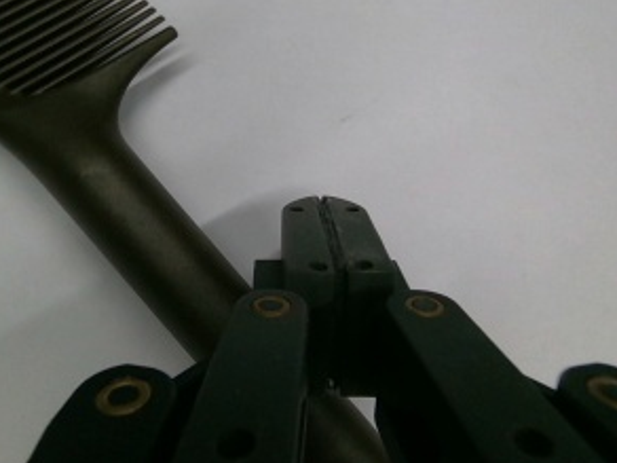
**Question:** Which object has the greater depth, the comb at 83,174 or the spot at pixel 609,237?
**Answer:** the spot at pixel 609,237

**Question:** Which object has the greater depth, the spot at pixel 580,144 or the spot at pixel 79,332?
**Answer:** the spot at pixel 580,144

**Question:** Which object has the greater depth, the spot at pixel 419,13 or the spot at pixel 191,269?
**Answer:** the spot at pixel 419,13

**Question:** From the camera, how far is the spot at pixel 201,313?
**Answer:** 8.7 centimetres

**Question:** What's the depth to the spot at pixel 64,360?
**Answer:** 9.5 centimetres

